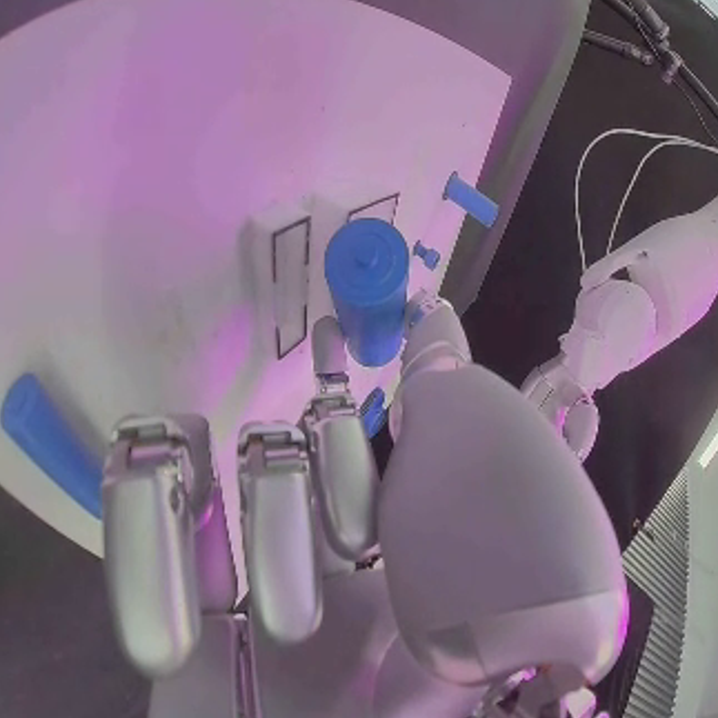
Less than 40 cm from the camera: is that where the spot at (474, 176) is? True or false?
true
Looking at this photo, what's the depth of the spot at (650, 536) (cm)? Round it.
77 cm
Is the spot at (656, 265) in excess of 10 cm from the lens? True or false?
true
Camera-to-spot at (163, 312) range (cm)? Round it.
9 cm
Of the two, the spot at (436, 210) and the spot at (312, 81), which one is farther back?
the spot at (436, 210)
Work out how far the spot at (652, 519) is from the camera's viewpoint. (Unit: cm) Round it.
79 cm
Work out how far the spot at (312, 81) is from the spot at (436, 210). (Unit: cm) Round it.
16 cm
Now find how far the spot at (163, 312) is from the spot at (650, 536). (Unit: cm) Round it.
154 cm
